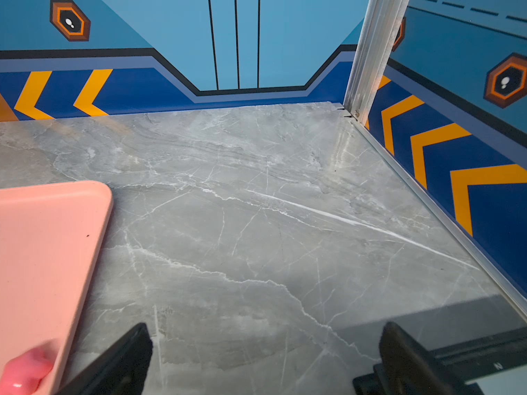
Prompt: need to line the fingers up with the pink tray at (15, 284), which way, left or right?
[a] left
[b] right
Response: [a] left

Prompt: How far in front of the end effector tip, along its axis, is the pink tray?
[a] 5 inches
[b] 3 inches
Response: [b] 3 inches

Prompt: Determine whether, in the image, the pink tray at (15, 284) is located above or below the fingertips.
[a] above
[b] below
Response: [a] above

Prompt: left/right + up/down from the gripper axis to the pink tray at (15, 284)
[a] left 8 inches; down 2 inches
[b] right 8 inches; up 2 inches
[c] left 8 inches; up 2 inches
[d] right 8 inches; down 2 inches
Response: [a] left 8 inches; down 2 inches

